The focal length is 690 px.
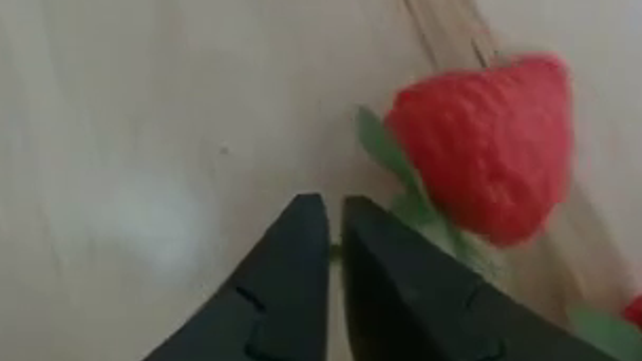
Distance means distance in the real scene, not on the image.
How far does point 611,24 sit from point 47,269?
119 millimetres

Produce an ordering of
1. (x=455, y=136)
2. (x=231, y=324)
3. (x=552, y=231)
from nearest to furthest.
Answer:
(x=231, y=324) < (x=455, y=136) < (x=552, y=231)

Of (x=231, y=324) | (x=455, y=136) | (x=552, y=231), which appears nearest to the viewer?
(x=231, y=324)

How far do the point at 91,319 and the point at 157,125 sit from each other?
3.9 cm

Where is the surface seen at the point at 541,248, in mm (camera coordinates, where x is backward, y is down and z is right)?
(-135, 13, 42)

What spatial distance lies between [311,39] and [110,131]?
4.3 centimetres

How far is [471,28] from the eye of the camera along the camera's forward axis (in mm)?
135

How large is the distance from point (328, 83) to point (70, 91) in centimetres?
5.0

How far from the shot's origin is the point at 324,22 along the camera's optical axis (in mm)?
133

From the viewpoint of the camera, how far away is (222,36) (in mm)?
132

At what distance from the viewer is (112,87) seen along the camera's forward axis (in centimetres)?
13.1

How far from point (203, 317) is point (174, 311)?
0.221ft

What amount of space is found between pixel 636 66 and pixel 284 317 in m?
0.10

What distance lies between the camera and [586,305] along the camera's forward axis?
0.14 m

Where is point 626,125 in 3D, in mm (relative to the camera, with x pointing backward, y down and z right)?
(-136, -11, 59)

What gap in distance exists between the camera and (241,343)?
64 mm

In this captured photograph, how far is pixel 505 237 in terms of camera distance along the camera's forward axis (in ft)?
0.39

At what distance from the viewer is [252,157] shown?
0.13 meters

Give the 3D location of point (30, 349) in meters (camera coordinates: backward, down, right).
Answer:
(-0.131, 0.032, -0.055)

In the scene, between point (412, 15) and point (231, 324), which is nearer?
point (231, 324)

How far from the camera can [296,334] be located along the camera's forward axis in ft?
0.22

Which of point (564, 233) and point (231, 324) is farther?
point (564, 233)

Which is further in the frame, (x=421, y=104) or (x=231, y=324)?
(x=421, y=104)
